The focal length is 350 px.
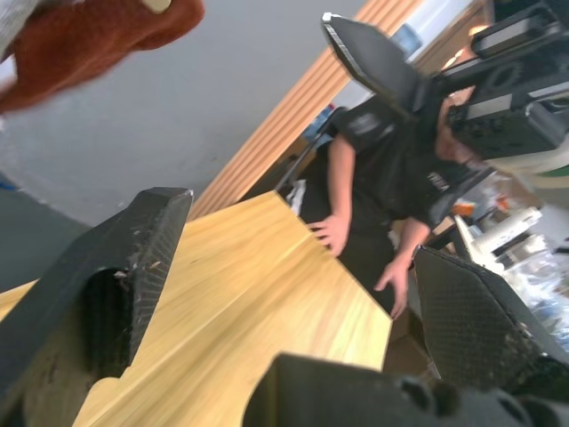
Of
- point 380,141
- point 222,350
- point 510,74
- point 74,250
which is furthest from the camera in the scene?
point 380,141

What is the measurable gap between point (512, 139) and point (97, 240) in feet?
0.54

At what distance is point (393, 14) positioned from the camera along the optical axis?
61.2 cm

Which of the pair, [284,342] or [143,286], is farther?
[284,342]

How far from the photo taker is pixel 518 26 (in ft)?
0.46

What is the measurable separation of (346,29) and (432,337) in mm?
128

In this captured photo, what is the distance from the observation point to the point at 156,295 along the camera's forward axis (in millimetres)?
73

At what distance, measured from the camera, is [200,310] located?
1.043ft

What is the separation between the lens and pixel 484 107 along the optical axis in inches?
5.80

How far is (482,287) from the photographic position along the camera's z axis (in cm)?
7.3

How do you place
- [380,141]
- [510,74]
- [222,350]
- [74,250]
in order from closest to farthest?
1. [74,250]
2. [510,74]
3. [222,350]
4. [380,141]

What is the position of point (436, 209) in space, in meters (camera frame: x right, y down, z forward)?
(0.395, -0.015, 0.919)

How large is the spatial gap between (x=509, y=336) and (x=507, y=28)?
13.7 cm

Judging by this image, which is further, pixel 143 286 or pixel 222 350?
pixel 222 350

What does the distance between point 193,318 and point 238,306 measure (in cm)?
5.0

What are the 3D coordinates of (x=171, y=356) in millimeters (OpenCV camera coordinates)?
(-92, 111, 271)

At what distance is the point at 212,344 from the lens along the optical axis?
29.5 centimetres

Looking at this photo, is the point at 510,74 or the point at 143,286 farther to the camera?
the point at 510,74

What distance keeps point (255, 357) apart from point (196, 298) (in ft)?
0.26

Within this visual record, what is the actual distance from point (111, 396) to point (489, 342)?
0.25 m

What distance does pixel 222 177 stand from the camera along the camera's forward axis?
2.590 ft

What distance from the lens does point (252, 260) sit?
16.28 inches

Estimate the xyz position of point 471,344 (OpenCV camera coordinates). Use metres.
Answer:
(0.039, 0.027, 0.073)
